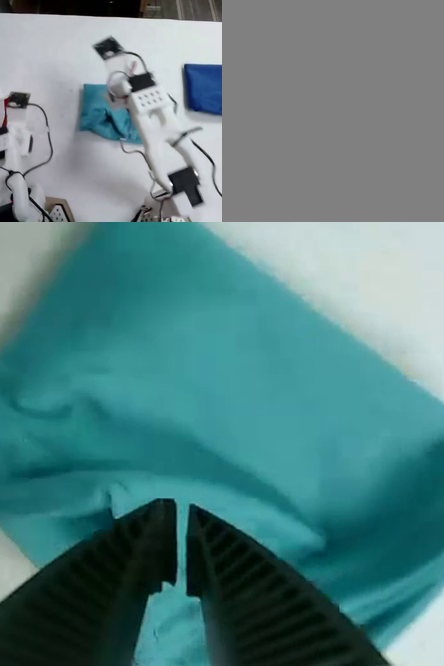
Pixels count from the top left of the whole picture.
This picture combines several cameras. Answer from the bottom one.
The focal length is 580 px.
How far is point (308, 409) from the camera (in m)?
0.217
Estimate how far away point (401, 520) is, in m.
0.215
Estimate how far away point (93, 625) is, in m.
0.093
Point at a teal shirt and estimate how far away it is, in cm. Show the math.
Location: (208, 412)
Edges: (21, 321), (412, 619)
Size in the image = sqrt((412 - 21)^2 + (619 - 321)^2) = 492 px
Physical size ≈ 17.8 cm
Distance = focal length * physical size / size in the image = 580 * 17.8 / 492 = 21.0 cm
